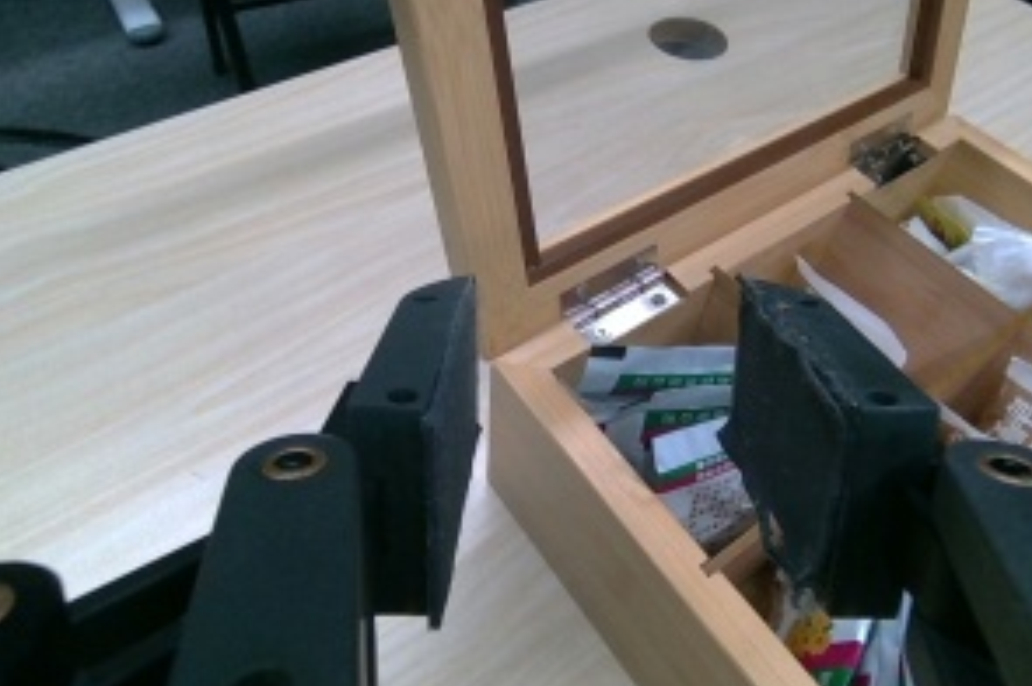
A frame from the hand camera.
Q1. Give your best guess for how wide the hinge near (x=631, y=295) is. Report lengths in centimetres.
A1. 1.8 centimetres

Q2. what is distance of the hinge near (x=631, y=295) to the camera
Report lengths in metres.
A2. 0.235 metres

